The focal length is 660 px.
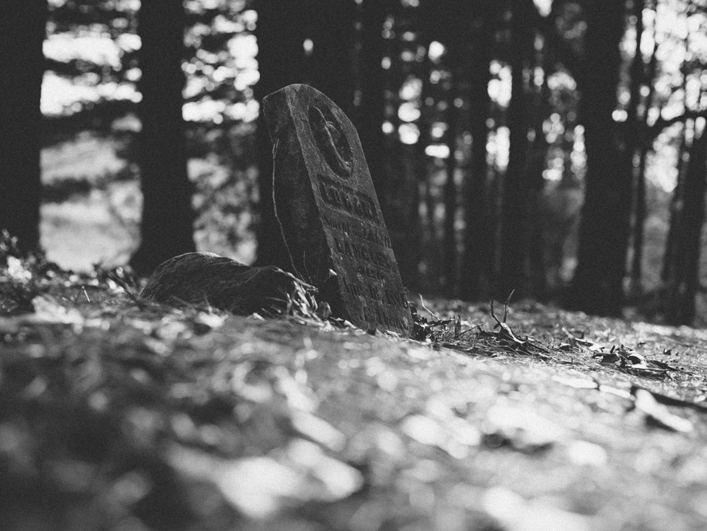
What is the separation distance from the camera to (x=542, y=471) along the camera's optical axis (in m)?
1.73

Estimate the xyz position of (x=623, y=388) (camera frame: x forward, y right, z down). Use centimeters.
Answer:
(290, 119, 54)

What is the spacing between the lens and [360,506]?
144 cm

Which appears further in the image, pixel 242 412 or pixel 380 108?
pixel 380 108

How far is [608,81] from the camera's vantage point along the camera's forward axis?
10527 mm

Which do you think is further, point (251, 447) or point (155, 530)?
point (251, 447)

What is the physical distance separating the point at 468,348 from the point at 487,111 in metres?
11.7

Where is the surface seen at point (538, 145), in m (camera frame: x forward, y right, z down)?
(18.89, 5.33, -3.45)

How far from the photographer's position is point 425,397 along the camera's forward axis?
2146mm

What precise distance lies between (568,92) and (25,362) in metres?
21.6

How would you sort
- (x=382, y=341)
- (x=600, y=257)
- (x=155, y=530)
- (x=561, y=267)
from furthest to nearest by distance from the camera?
(x=561, y=267), (x=600, y=257), (x=382, y=341), (x=155, y=530)

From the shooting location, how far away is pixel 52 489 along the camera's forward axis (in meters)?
1.29

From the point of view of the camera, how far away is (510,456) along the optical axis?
183 cm

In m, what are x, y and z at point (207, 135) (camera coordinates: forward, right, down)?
(17.65, -3.87, -3.45)

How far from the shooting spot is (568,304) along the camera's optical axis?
1076cm

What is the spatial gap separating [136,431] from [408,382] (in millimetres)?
1043

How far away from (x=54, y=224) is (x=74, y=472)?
18.3 metres

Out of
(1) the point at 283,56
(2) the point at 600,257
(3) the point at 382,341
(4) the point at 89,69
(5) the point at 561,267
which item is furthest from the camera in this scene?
(5) the point at 561,267

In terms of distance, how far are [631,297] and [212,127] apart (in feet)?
41.6

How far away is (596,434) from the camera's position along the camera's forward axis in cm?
213

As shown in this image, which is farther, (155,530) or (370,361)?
(370,361)

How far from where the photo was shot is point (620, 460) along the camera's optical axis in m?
1.90

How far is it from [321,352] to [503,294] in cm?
1182
